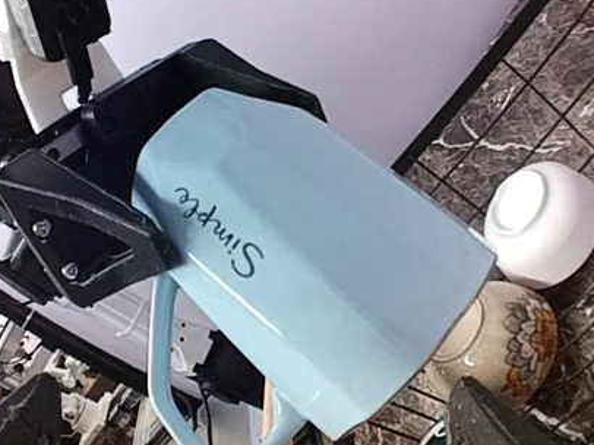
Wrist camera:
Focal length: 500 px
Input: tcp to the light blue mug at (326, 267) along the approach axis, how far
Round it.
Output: 0.04 m ahead.
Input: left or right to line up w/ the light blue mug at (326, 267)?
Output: Right, no doubt.
